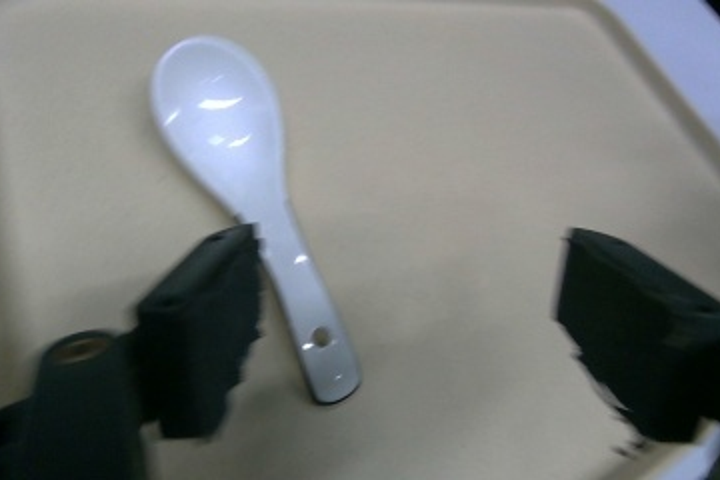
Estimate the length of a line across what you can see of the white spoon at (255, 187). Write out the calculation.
Actual size ≈ 13.7 cm
Edge pixels: (182, 41), (355, 386)
Apparent size = sqrt((355 - 182)^2 + (386 - 41)^2) = 386 px
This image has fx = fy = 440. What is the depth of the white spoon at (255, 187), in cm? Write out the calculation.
Distance = focal length * actual size / apparent size = 440 * 13.7 / 386 = 15.6 cm
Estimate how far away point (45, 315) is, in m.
0.125
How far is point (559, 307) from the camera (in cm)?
10.0
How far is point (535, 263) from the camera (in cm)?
19.6
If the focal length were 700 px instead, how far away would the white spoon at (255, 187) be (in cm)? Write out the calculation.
Distance = focal length * actual size / apparent size = 700 * 13.7 / 386 = 24.8 cm
